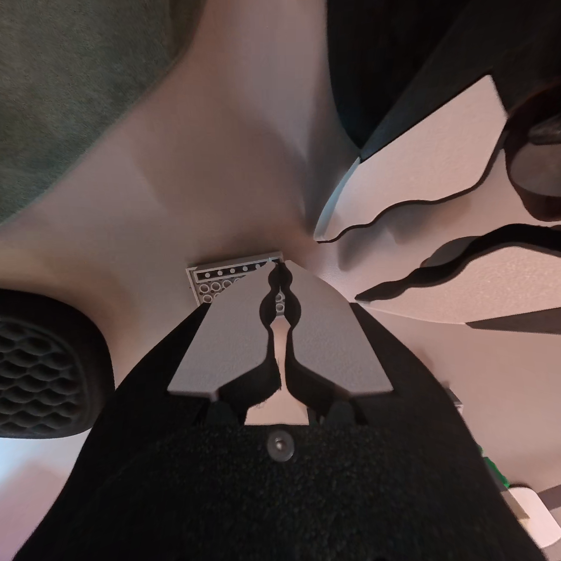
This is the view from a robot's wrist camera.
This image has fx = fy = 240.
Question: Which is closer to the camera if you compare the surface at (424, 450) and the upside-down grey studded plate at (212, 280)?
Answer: surface at (424, 450)

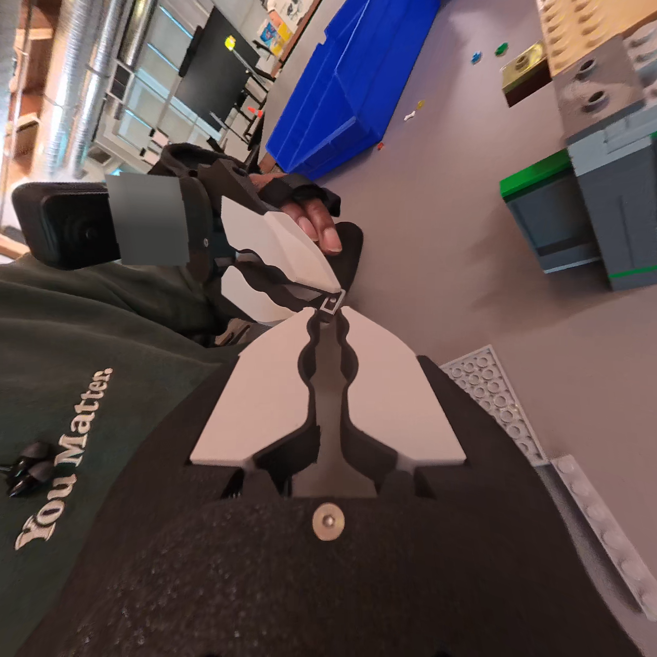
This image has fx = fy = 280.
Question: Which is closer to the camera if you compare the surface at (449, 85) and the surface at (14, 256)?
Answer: surface at (449, 85)

